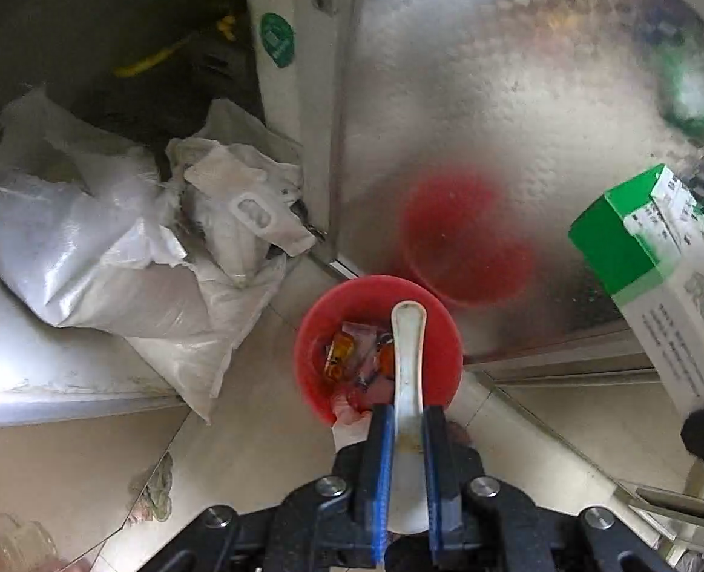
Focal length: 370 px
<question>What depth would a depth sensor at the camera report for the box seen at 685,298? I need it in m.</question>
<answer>Somewhere near 0.077 m.</answer>
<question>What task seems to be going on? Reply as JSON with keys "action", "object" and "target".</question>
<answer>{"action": "drop", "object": "white spoon", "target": "red bin"}</answer>
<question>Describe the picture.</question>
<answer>A black gripper holds a white spoon-like utensil over a red bin on a tiled floor, with white plastic bags to the left and a shiny panel and a green and white box to the right.</answer>
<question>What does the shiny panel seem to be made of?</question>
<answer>Metal, perhaps stainless steel</answer>
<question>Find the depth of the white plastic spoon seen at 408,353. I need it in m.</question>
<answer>0.130 m from the camera.</answer>
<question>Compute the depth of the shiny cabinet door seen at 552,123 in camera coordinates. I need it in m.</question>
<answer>Maybe 0.162 m.</answer>
